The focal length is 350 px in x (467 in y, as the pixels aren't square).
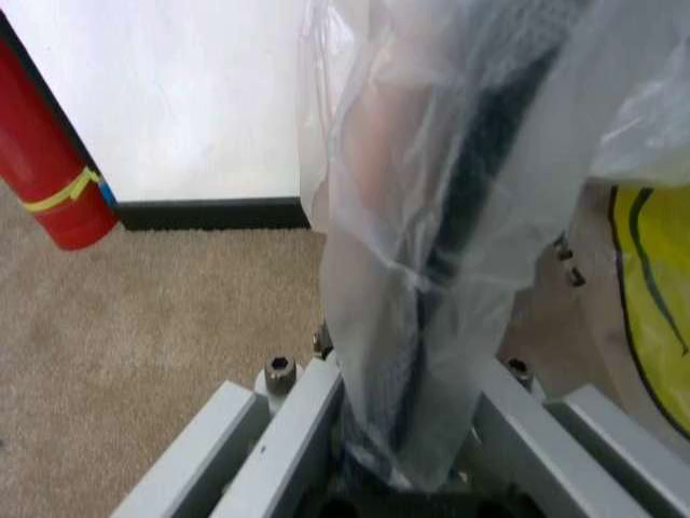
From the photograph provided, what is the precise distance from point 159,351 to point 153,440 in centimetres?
10.0

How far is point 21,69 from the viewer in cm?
49.1

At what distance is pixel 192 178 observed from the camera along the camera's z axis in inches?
22.26

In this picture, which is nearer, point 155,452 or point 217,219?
point 155,452

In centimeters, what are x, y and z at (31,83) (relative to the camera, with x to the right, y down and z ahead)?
(-45.2, -19.5, 50.3)

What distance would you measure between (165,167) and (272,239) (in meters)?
0.19

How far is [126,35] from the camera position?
44.3 cm

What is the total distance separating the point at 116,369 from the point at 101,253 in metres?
0.21

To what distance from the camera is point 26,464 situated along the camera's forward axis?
0.43m

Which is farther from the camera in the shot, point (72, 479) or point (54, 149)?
point (54, 149)

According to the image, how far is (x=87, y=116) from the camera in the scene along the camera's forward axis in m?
0.52

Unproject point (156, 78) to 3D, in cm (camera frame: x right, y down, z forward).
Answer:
(-25.4, -18.8, 47.2)

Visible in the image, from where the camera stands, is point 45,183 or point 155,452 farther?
point 45,183

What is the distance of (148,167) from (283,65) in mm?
276

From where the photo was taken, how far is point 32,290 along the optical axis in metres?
0.58

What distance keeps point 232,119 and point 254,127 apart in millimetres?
32

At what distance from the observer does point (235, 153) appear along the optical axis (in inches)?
20.81

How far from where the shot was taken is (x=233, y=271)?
0.56m

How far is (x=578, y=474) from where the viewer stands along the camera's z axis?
6.2 cm

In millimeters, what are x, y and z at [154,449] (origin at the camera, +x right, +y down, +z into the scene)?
(-230, 169, 423)

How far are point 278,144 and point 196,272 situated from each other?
0.683 feet
